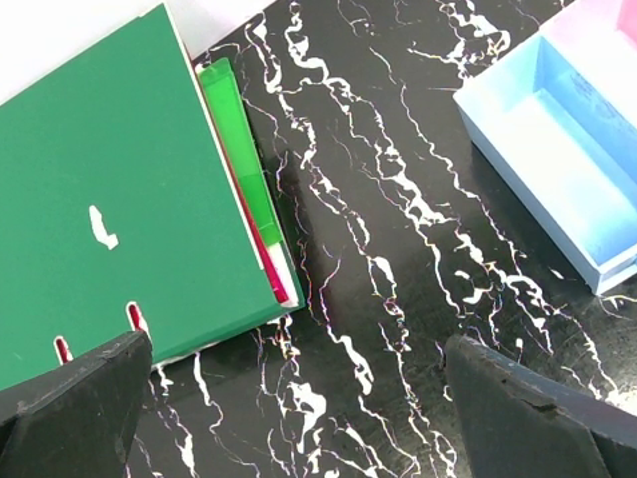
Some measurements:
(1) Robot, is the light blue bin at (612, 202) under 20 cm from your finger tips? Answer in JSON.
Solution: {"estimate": false}
